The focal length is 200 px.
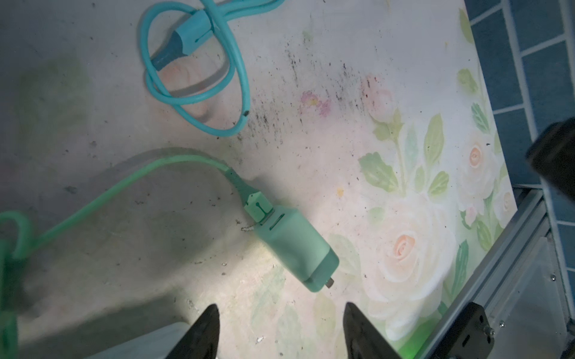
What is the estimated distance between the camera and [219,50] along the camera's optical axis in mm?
131

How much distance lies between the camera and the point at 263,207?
0.436 ft

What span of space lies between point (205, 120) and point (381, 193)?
0.162m

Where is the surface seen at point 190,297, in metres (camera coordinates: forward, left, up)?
(0.131, 0.058, -0.061)

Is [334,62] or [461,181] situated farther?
[461,181]

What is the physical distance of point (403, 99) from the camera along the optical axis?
0.638 ft

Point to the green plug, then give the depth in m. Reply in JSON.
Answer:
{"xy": [292, 248], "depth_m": 0.115}

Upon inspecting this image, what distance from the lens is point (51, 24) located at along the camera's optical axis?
10.1cm

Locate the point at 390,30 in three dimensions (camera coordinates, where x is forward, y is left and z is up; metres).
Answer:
(0.185, -0.102, 0.142)

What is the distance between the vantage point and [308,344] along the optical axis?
0.544ft

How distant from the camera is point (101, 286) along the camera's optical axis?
113 millimetres

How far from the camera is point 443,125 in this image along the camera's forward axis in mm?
218

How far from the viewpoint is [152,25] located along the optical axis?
0.383ft

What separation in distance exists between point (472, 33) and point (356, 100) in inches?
7.48

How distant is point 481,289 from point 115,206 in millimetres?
398

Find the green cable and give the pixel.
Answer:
(124, 183)

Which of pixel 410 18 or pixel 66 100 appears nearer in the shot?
pixel 66 100

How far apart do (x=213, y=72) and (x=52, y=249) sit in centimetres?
12.8

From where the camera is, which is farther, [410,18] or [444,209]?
[444,209]
